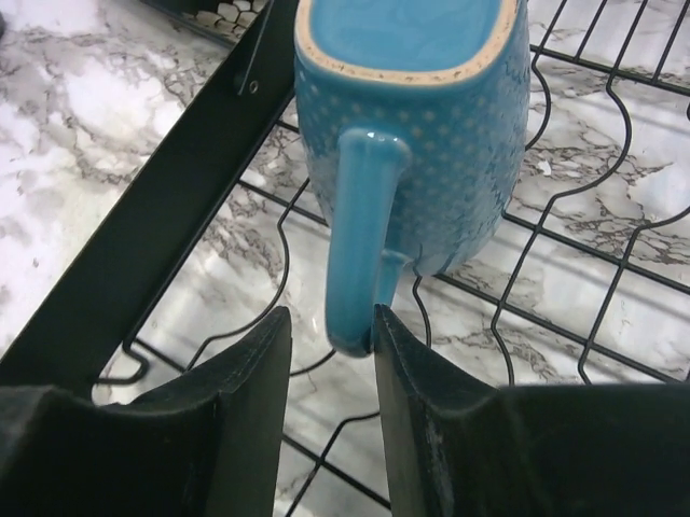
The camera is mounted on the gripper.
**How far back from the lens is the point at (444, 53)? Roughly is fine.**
The camera is 9cm from the point at (444, 53).

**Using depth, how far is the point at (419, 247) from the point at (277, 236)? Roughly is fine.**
Just about 10cm.

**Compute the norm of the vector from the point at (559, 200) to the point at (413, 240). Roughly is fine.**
~11cm

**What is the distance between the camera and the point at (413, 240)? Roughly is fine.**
Somewhere near 14cm.

